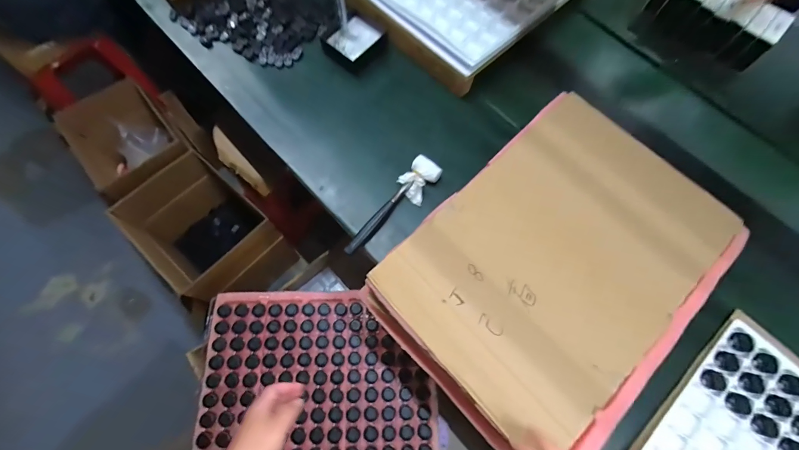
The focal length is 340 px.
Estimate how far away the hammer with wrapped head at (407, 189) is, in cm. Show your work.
Edge pixels: (425, 156), (350, 254)
Physical span ≈ 23.4 cm
Apparent span = √((425 - 350)² + (254 - 156)²) = 123 px
Depth = focal length · physical span / apparent span = 340 · 23.4 / 123 = 64.7 cm
